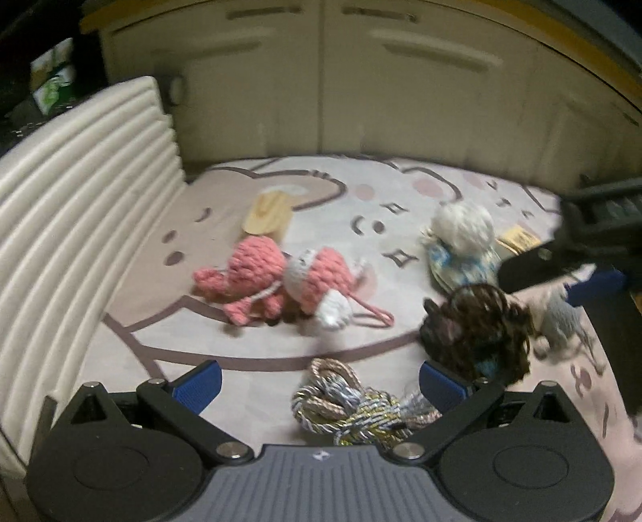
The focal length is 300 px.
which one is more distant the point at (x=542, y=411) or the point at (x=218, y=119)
The point at (x=218, y=119)
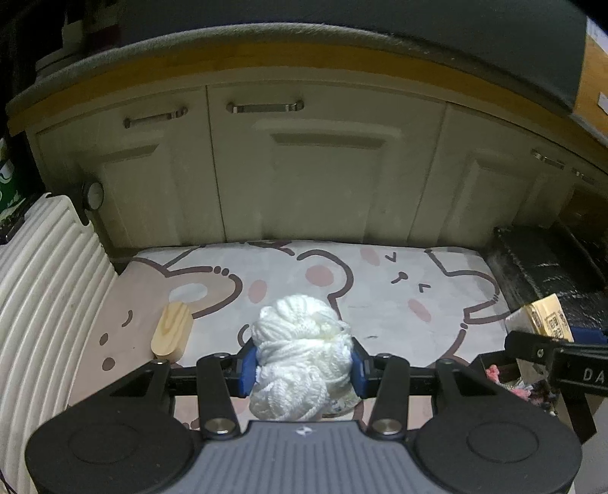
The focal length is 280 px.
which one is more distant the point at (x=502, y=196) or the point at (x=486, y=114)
The point at (x=502, y=196)
